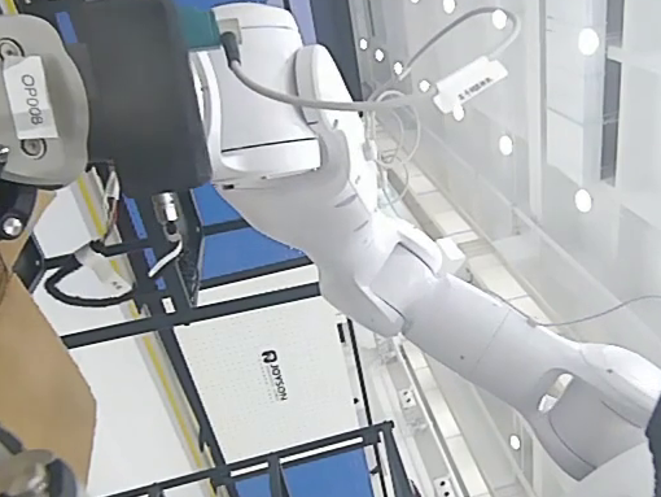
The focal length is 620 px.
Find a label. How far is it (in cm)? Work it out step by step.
Position in the image: (22, 75)
Edges: (20, 57), (37, 138)
Size in pixels = √((37 - 20)² + (138 - 57)²) = 83 px
True size ≈ 3.5 cm
Distance from the camera = focal length × true size / size in pixels = 620 × 3.5 / 83 = 26.1 cm
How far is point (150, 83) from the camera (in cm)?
21.3
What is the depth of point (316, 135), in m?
0.393
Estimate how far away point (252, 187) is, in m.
0.405
